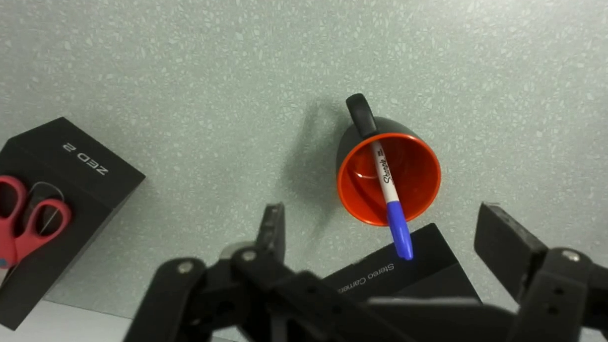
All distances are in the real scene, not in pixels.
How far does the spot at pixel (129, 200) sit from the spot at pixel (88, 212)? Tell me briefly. Close to 8.2 cm.
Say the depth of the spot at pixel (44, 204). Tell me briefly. 32.4 cm or so.
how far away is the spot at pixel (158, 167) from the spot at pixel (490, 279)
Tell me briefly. About 42.5 cm apart.
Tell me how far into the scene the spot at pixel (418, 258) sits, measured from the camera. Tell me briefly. It's about 39.1 cm away.
